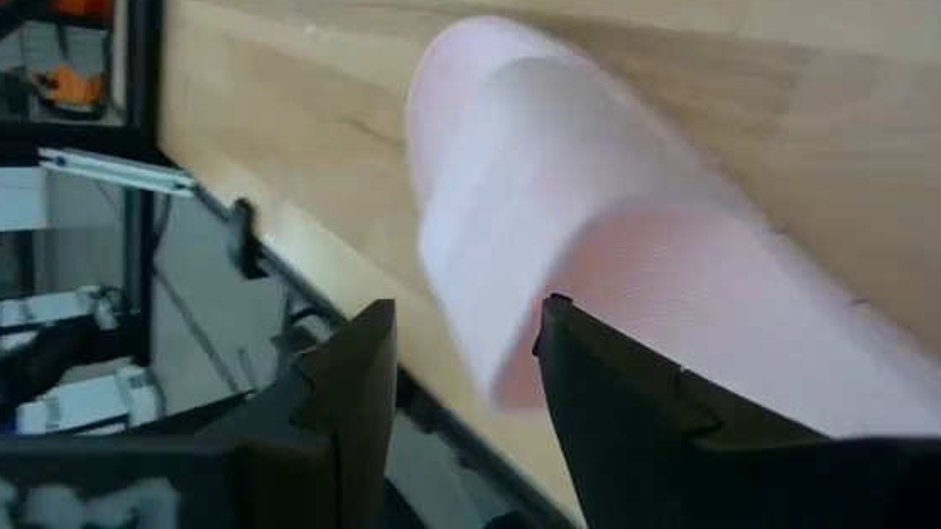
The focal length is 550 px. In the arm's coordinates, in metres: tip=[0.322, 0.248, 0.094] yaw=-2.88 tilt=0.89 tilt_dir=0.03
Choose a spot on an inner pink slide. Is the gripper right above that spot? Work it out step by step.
Inner pink slide: at (576, 207)
Going straight down, the gripper lands at: (691, 249)
Error right in the picture ≈ -0.011 m
Error up in the picture ≈ 0.017 m
Picture right, in the arm's axes = (cos(yaw), sin(yaw)) = (cos(-2.88), sin(-2.88)) = (-0.966, -0.259)
Picture up, in the arm's axes = (-sin(yaw), cos(yaw)) = (0.259, -0.966)
Move = error right * picture right + error up * picture up = -0.011 * (-0.966, -0.259) + 0.017 * (0.259, -0.966) = (0.015, -0.014) m
Target = tip + move = (0.322, 0.248) + (0.015, -0.014) = (0.337, 0.234) m
Length of the move = sqrt(0.015^2 + (-0.014)^2) = 0.021 m
Lined up (within 0.02 m)? 0.021 >= 0.02, so no
